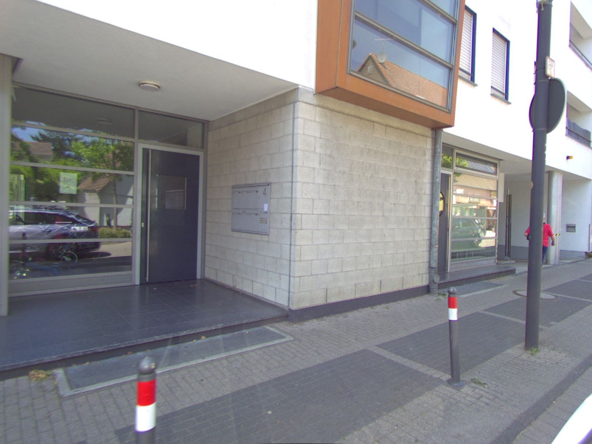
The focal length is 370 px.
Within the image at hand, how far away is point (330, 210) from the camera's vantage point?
515cm

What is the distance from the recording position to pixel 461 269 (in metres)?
8.73

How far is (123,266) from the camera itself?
6.00 meters

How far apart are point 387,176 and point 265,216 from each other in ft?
6.89

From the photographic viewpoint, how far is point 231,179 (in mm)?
6135

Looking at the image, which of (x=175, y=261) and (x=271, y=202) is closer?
(x=271, y=202)

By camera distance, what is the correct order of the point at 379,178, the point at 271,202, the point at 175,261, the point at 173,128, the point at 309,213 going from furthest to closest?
the point at 173,128 → the point at 175,261 → the point at 379,178 → the point at 271,202 → the point at 309,213

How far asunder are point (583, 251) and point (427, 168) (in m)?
11.8

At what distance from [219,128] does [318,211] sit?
2.68 m

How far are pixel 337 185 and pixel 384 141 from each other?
1.23 meters

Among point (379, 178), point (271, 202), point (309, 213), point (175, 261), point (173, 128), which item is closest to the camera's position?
point (309, 213)

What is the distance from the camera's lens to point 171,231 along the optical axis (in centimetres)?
646

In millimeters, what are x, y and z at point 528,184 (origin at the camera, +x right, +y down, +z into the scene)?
(10044, -1579, 15687)

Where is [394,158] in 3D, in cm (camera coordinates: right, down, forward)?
(163, -101, 600)

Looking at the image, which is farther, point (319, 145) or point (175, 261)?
point (175, 261)

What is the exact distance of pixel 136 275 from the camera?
6143 mm

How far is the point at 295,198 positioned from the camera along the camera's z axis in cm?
481

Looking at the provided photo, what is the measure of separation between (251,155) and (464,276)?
205 inches

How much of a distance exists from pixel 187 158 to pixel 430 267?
480cm

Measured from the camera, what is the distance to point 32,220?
36.9 feet

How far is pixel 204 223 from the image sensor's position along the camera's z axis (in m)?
6.83

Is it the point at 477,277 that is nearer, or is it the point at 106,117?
the point at 106,117

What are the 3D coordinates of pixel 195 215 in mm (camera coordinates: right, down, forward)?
(-1841, -125, 6747)
